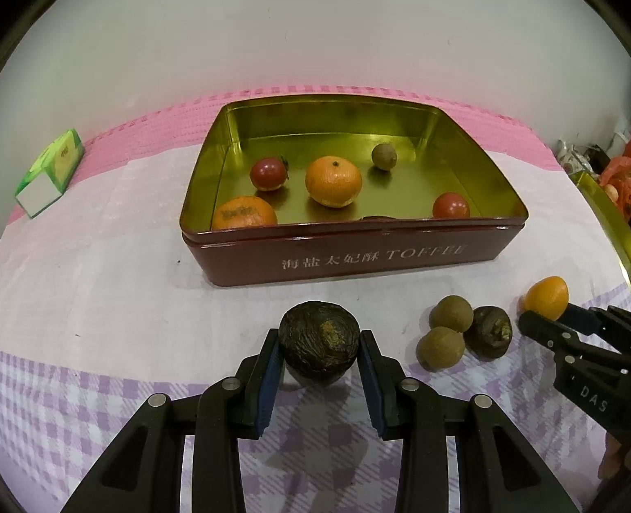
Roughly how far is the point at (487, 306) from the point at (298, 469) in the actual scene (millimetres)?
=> 149 millimetres
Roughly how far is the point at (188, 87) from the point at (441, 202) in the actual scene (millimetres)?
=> 407 millimetres
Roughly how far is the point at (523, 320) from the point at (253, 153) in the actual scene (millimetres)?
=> 280 millimetres
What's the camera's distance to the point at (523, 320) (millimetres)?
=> 132 millimetres
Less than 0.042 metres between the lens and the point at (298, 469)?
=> no
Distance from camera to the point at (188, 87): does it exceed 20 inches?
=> no
